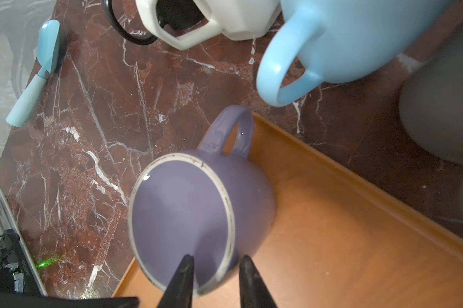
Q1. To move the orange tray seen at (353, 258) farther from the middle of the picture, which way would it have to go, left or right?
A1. Right.

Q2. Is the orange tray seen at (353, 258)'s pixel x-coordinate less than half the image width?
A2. No.

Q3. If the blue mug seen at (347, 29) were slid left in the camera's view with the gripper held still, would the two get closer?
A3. Yes.

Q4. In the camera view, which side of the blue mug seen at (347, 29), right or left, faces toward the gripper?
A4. Left.

